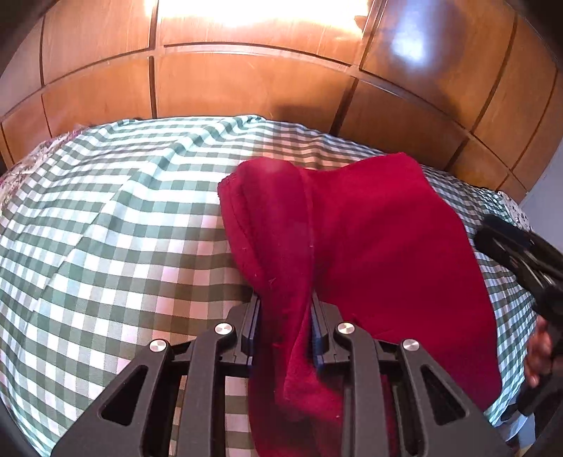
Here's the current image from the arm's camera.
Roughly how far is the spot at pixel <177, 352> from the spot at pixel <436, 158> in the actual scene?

about 659 mm

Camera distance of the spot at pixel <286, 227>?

about 131 mm

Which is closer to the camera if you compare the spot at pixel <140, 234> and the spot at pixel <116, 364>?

the spot at pixel <116, 364>

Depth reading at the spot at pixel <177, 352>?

about 70 mm

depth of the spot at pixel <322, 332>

about 79 mm

